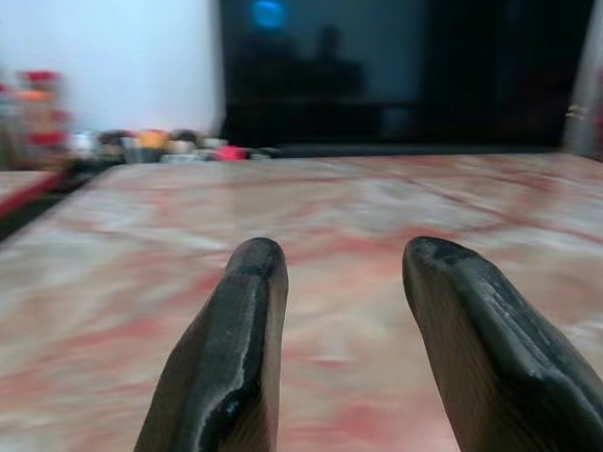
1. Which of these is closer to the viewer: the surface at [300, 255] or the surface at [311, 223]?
I'd say the surface at [300, 255].
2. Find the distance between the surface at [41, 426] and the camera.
The depth is 22.8 cm.
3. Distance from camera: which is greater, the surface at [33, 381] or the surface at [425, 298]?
Farther: the surface at [33, 381]
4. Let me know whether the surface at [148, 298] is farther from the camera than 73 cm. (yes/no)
no
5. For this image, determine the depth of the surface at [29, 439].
22.0 cm, roughly.
